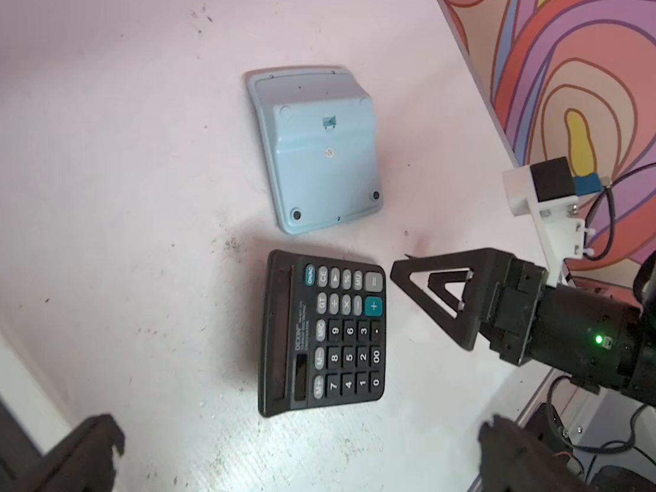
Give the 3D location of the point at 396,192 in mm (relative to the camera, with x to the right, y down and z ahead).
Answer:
(73, -55, 434)

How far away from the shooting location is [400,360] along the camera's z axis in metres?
0.419

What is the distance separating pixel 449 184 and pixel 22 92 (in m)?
0.423

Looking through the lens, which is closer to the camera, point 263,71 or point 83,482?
point 83,482

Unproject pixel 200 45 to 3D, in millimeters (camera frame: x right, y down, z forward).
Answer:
(-114, -167, 333)

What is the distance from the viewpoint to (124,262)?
0.290 m

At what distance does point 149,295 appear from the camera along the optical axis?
29.8 centimetres

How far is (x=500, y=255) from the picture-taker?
28.6 cm

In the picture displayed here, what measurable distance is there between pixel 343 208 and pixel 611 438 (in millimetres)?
496

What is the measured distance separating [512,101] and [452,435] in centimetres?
42.4

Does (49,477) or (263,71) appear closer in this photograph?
(49,477)

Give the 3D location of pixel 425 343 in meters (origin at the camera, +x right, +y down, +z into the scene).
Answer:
(0.101, 0.095, 0.438)

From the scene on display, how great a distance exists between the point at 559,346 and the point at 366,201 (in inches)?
7.53

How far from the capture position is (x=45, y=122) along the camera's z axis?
0.879 feet

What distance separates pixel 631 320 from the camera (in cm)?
28.1

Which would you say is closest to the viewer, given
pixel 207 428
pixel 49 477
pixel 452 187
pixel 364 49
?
pixel 49 477

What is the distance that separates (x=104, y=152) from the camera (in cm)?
28.7

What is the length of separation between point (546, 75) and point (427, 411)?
42.2cm

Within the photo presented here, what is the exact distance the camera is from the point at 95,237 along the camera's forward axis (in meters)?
0.281

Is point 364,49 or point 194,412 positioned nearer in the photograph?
point 194,412

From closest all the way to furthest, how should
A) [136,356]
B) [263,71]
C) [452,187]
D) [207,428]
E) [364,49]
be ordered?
[136,356]
[207,428]
[263,71]
[364,49]
[452,187]

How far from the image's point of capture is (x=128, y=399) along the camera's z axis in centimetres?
28.7

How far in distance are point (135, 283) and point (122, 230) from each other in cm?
3.9
